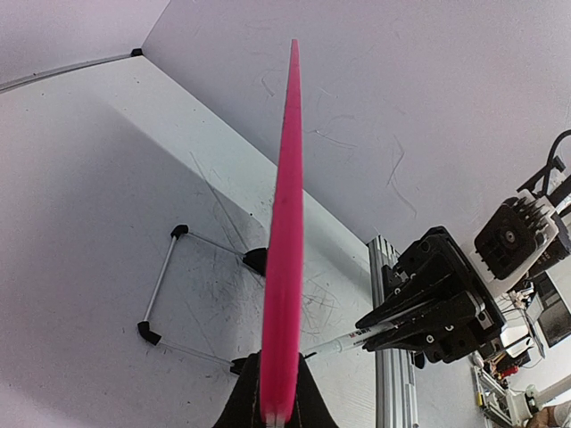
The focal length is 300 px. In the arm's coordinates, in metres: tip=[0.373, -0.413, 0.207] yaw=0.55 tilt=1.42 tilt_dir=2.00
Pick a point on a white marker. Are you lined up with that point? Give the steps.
White marker: pixel (351, 341)
Spot straight below the gripper: (128, 423)
Error right in the picture ≈ 0.075 m
Error up in the picture ≈ 0.043 m
Picture right, in the arm's axes = (cos(yaw), sin(yaw)) = (cos(0.55), sin(0.55)) = (0.853, 0.523)
Picture up, in the arm's axes = (-sin(yaw), cos(yaw)) = (-0.523, 0.853)
Move = error right × picture right + error up × picture up = 0.075 × (0.853, 0.523) + 0.043 × (-0.523, 0.853) = (0.041, 0.076) m
Target = tip + move = (0.373, -0.413) + (0.041, 0.076) = (0.414, -0.337) m
Length of the move = √(0.041² + 0.076²) = 0.086 m
Lined up (within 0.02 m)? 0.086 ≥ 0.02, so no
